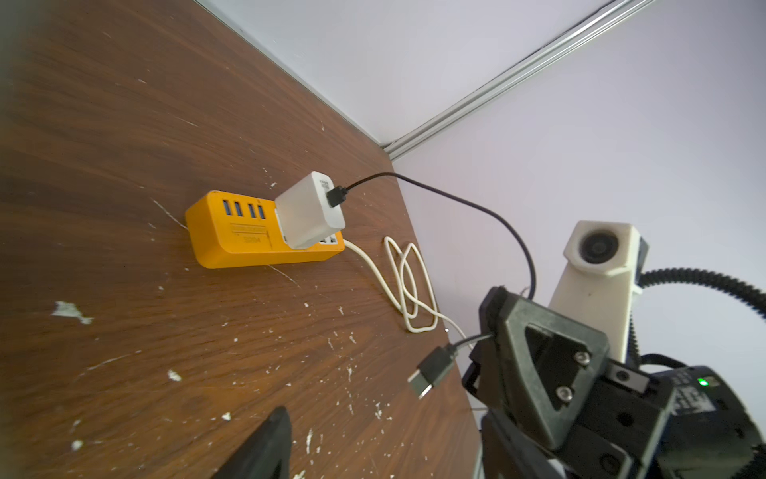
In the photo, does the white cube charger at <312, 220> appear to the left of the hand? Yep
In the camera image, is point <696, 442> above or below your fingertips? Below
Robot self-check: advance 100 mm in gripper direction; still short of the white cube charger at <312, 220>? Yep
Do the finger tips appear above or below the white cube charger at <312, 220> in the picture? Below
